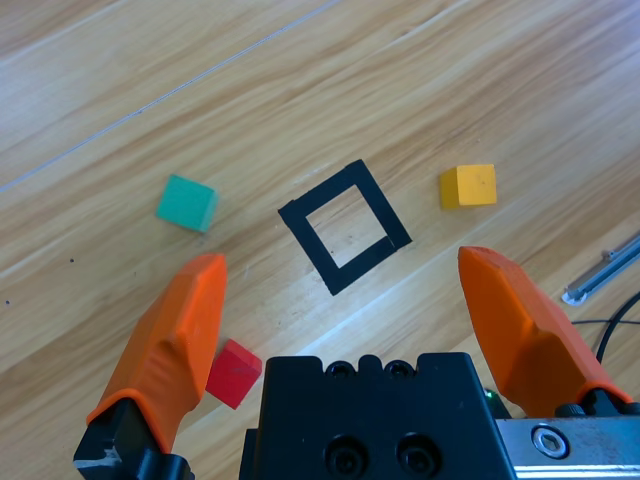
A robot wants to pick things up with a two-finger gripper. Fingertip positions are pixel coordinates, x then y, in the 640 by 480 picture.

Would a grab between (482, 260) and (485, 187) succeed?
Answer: No

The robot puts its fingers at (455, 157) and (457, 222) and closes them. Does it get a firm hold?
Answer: Yes

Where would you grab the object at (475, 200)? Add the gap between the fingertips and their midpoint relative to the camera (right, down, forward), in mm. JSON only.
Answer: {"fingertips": [[458, 226], [461, 153]], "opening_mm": 78, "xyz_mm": [147, -56, 411]}

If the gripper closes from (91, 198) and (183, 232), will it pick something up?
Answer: No

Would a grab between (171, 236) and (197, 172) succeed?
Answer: Yes

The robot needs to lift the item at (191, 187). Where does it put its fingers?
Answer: [[159, 196], [224, 218]]

